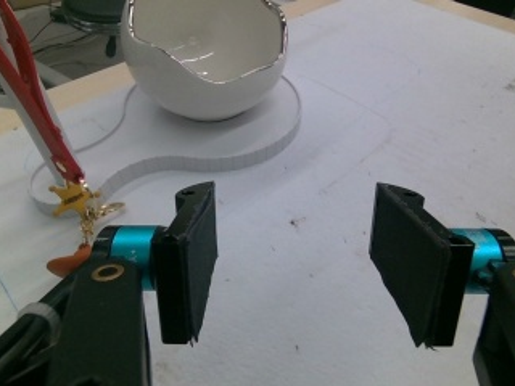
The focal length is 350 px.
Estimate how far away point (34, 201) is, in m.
0.259
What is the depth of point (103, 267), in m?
0.068
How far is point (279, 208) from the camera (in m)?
0.265
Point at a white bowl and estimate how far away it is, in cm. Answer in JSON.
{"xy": [205, 45], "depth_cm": 33.5}
